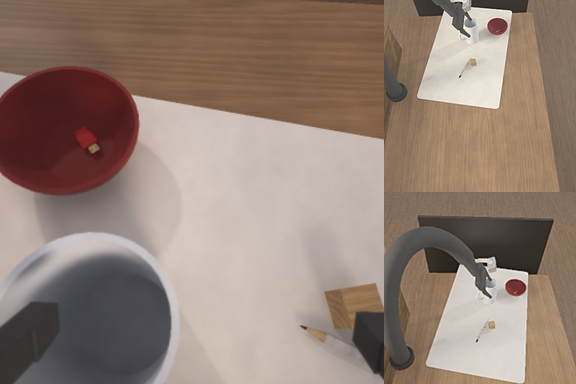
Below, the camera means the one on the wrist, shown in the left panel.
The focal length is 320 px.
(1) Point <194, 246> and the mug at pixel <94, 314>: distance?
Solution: I get 8.1 centimeters.
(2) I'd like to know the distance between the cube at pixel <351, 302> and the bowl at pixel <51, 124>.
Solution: Somewhere around 25.8 centimeters.
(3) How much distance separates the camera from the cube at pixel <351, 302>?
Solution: Its depth is about 20.2 centimeters.
